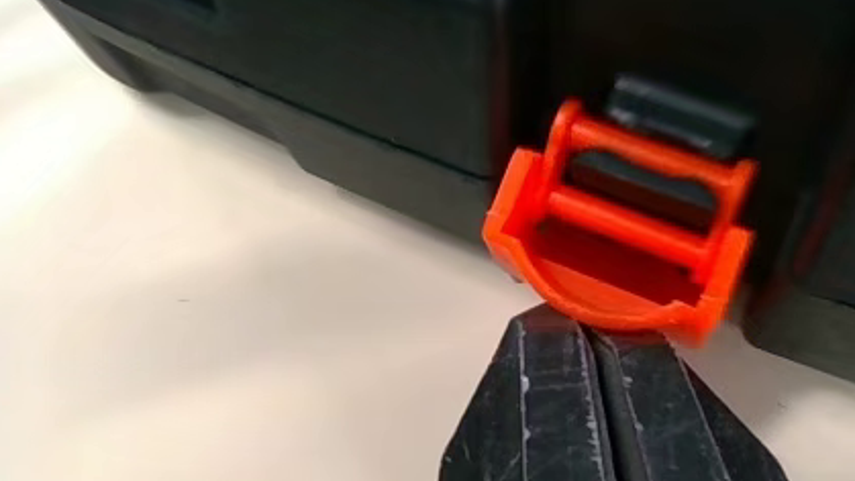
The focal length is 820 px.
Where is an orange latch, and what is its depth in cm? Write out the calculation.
Location: (623, 227)
Edge pixels: (500, 184), (745, 268)
Apparent size = sqrt((745 - 500)^2 + (268 - 184)^2) = 259 px
Actual size: about 3.0 cm
Depth = focal length * actual size / apparent size = 820 * 3.0 / 259 = 9.5 cm
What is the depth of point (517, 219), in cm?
9.5
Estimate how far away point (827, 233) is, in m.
0.089
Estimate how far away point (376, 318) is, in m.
0.129
